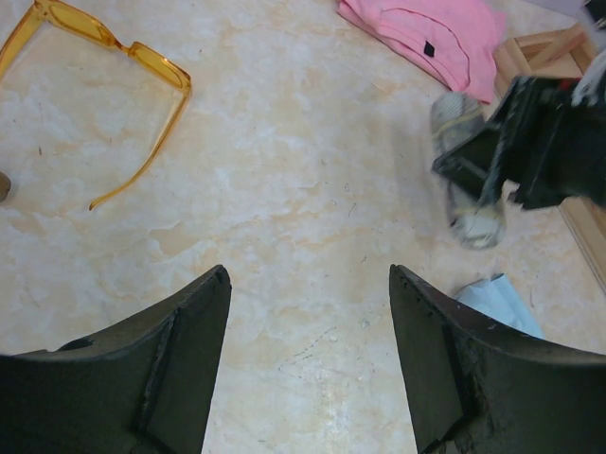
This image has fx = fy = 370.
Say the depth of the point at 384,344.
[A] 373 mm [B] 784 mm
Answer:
A
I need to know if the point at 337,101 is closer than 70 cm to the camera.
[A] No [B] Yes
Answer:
B
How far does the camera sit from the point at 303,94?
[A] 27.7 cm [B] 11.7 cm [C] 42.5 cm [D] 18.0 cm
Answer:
C
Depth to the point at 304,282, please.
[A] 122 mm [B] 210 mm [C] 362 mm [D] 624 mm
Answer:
C
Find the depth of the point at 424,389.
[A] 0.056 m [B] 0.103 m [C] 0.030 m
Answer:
B
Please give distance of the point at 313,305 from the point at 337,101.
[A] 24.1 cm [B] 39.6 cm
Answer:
A
